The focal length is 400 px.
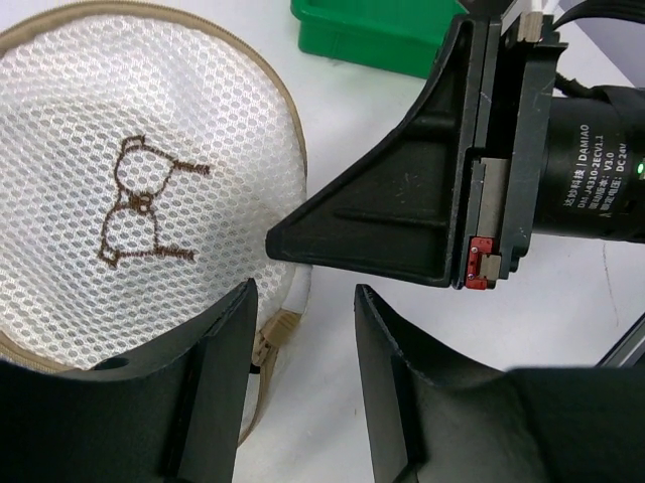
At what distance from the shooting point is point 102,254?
0.167m

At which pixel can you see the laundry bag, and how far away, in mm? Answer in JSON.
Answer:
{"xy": [132, 132], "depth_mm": 167}

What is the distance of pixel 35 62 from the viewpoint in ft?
0.532

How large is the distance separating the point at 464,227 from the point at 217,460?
4.25 inches

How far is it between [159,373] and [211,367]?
0.082ft

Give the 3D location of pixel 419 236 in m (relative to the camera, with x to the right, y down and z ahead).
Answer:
(0.040, -0.003, 0.159)

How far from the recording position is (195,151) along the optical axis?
6.69 inches

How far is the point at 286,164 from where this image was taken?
177 millimetres

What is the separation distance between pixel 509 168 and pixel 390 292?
226 mm

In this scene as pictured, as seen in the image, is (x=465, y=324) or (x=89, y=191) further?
(x=465, y=324)

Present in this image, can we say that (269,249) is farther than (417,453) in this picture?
Yes

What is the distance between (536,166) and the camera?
0.431 ft

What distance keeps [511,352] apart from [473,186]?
27.6 cm

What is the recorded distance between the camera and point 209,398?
88 millimetres

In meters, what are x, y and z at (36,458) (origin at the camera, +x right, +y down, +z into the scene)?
(-0.030, 0.023, 0.041)

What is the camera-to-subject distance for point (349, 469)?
301 mm

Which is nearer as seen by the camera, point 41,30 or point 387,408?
point 387,408

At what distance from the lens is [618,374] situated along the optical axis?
33 mm
